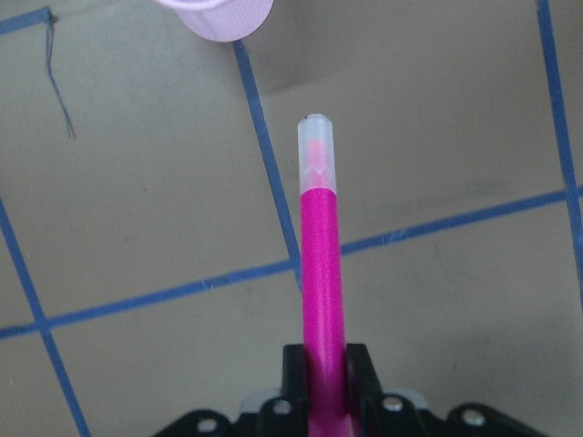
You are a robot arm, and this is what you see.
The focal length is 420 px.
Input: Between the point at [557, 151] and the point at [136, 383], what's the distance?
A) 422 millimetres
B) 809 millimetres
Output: A
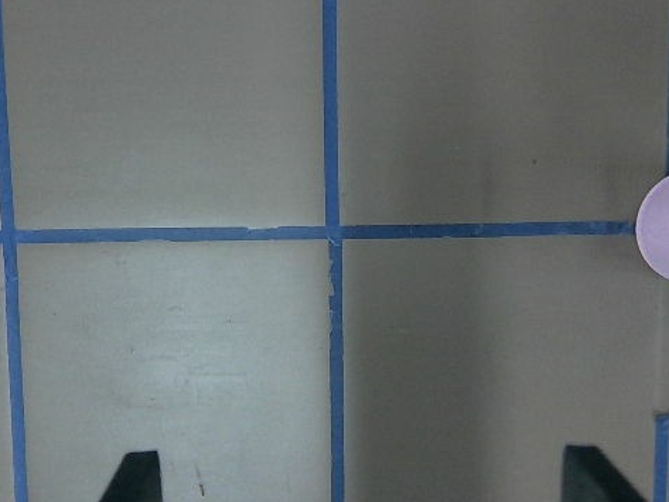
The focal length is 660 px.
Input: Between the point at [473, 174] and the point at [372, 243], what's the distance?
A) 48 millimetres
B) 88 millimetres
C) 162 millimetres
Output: B
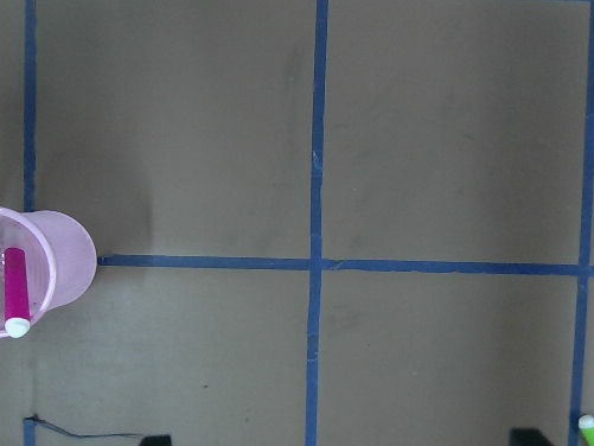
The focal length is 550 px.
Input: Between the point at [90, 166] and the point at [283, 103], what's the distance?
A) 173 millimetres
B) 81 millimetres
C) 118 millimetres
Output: A
